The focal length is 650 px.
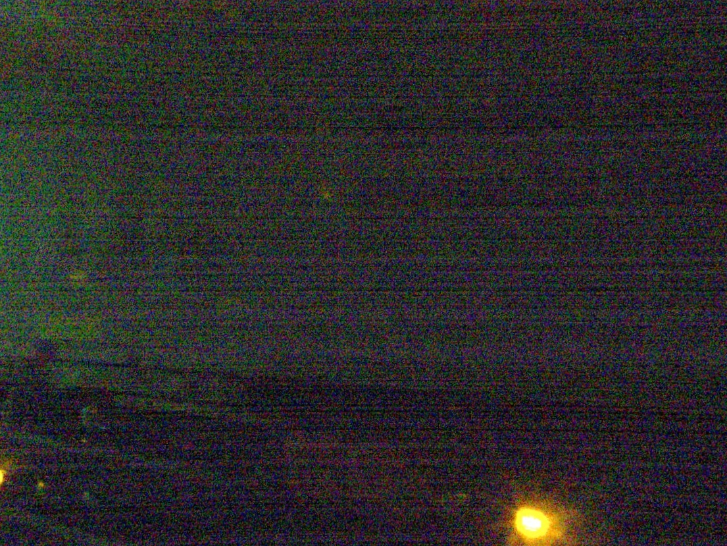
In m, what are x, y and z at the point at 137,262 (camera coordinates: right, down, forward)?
(-0.89, -0.04, 2.58)

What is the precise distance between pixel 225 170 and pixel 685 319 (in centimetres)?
157

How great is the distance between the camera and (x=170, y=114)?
2487 millimetres

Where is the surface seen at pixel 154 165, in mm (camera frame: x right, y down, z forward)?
(-802, -399, 2536)

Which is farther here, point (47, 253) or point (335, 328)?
point (47, 253)

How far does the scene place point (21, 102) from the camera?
3.04 metres

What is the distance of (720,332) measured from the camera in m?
1.38

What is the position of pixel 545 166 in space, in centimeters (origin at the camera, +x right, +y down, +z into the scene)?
(46, -26, 161)

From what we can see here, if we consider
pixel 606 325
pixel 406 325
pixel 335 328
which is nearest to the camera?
pixel 606 325

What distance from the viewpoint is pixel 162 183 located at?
2520mm

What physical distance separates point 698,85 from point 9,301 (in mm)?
2938

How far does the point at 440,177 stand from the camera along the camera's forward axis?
1752 mm

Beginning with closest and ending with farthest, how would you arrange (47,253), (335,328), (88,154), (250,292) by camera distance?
(335,328) → (250,292) → (88,154) → (47,253)

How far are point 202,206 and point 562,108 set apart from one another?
1.33 m

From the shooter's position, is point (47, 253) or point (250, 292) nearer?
point (250, 292)

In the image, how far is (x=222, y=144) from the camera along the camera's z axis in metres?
2.33

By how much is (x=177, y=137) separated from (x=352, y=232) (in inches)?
34.5

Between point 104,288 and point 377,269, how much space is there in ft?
4.45

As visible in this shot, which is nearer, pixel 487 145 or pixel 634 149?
pixel 634 149

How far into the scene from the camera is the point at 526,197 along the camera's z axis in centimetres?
177

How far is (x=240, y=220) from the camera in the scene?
228 centimetres

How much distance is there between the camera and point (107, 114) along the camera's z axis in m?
2.69

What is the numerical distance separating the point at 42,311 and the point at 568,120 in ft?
7.90
